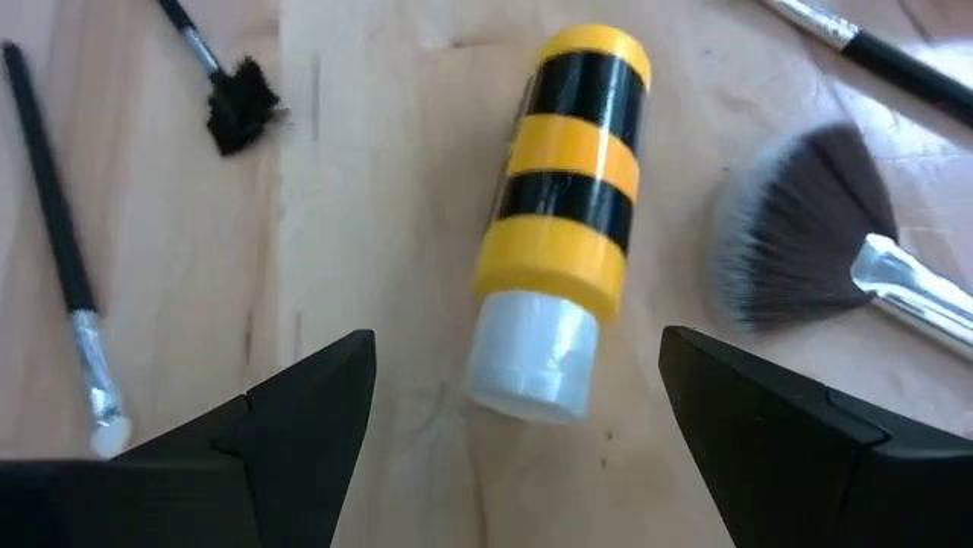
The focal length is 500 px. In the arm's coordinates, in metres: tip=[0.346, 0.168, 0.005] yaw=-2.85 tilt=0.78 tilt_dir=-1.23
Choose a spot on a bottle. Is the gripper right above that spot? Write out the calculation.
Bottle: at (549, 282)
Where the gripper would land: (532, 354)
Error right in the image ≈ 0.003 m
Error up in the image ≈ 0.011 m
Image right, in the arm's axes = (cos(yaw), sin(yaw)) = (cos(-2.85), sin(-2.85)) = (-0.958, -0.287)
Image up, in the arm's axes = (-sin(yaw), cos(yaw)) = (0.287, -0.958)
Move = error right × image right + error up × image up = 0.003 × (-0.958, -0.287) + 0.011 × (0.287, -0.958) = (0.000, -0.011) m
Target = tip + move = (0.346, 0.168) + (0.000, -0.011) = (0.346, 0.157) m
Distance to move = √(0.000² + (-0.011)²) = 0.011 m
Lined up (within 0.02 m)? 0.011 < 0.02, so yes
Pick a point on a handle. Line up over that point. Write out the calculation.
Handle: at (917, 296)
Where the gripper would land: (532, 354)
Error right in the image ≈ 0.098 m
Error up in the image ≈ 0.018 m
Image right, in the arm's axes = (cos(yaw), sin(yaw)) = (cos(-2.85), sin(-2.85)) = (-0.958, -0.287)
Image up, in the arm's axes = (-sin(yaw), cos(yaw)) = (0.287, -0.958)
Move = error right × image right + error up × image up = 0.098 × (-0.958, -0.287) + 0.018 × (0.287, -0.958) = (-0.089, -0.045) m
Target = tip + move = (0.346, 0.168) + (-0.089, -0.045) = (0.257, 0.123) m
Distance to move = √((-0.089)² + (-0.045)²) = 0.100 m
Lined up already (within 0.02 m)? 0.100 ≥ 0.02, so no
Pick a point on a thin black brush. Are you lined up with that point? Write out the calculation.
Thin black brush: at (245, 101)
Where the gripper would land: (532, 354)
Error right in the image ≈ -0.083 m
Error up in the image ≈ 0.078 m
Image right, in the arm's axes = (cos(yaw), sin(yaw)) = (cos(-2.85), sin(-2.85)) = (-0.958, -0.287)
Image up, in the arm's axes = (-sin(yaw), cos(yaw)) = (0.287, -0.958)
Move = error right × image right + error up × image up = -0.083 × (-0.958, -0.287) + 0.078 × (0.287, -0.958) = (0.102, -0.051) m
Target = tip + move = (0.346, 0.168) + (0.102, -0.051) = (0.448, 0.117) m
Distance to move = √(0.102² + (-0.051)²) = 0.114 m
Lined up (within 0.02 m)? 0.114 ≥ 0.02, so no
